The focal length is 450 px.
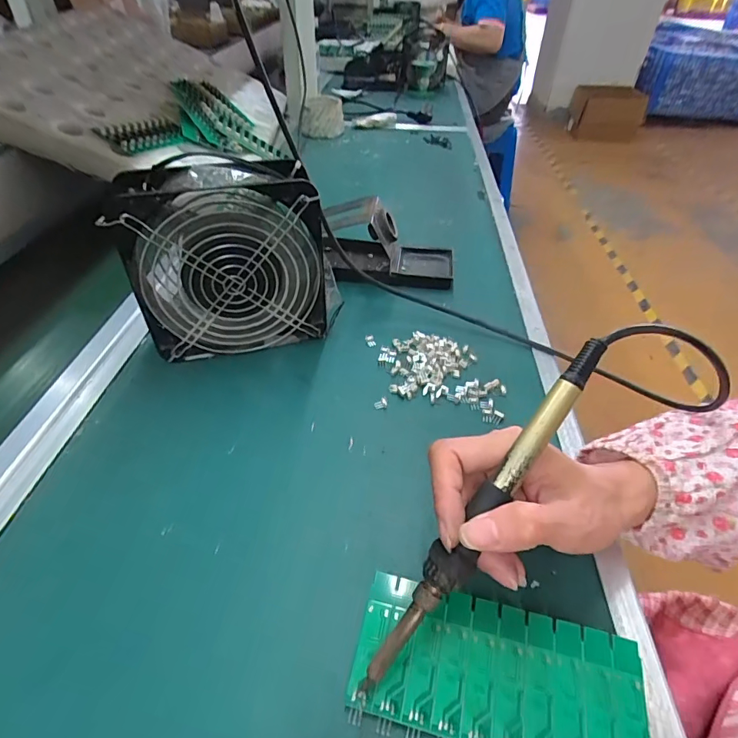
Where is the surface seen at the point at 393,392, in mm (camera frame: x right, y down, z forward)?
(21, 20, 374)

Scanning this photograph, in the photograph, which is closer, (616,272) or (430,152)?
(430,152)

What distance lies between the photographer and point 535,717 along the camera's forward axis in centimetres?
20.8

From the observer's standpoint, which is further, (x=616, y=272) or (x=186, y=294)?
(x=616, y=272)

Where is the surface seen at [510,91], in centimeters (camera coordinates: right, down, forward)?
(61.0, -120.1, 192.7)

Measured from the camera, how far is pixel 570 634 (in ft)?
0.75

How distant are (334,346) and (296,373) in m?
0.05

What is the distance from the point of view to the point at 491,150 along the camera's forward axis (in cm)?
207.9

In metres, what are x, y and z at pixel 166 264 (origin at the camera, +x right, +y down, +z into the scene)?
(-0.153, -0.079, 0.336)

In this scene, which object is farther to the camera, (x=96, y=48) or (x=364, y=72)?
(x=364, y=72)

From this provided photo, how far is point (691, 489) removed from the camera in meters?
0.25

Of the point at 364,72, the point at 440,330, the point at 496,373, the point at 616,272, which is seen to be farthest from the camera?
the point at 616,272

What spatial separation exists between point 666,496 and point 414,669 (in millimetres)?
168

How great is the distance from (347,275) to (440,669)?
38.0cm

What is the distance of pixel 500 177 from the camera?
225.4cm

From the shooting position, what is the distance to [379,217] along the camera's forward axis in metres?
0.47

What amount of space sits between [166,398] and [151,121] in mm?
495

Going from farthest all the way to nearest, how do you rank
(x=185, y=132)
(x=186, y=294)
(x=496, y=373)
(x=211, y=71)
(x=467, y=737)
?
(x=211, y=71), (x=185, y=132), (x=496, y=373), (x=186, y=294), (x=467, y=737)

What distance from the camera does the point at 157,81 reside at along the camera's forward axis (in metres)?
0.76

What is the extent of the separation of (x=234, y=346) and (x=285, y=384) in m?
0.07

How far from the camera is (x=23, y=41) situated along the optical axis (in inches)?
25.25

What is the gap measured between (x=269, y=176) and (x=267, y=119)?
627mm

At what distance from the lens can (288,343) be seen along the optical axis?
419 millimetres
